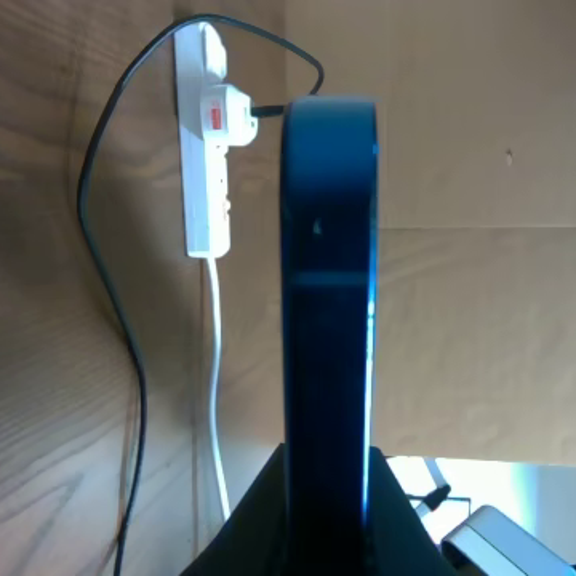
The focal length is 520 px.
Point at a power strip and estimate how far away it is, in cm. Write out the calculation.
Position in the image: (215, 106)
Endpoints: (179, 141), (254, 137)
Size in pixels = sqrt((254 - 179)**2 + (141 - 137)**2) = 75 px
True size ~ 6.7 cm
Distance = focal length * true size / size in pixels = 520 * 6.7 / 75 = 46.5 cm
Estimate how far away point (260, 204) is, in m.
0.733
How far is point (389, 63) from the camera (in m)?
0.844
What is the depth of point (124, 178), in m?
0.372
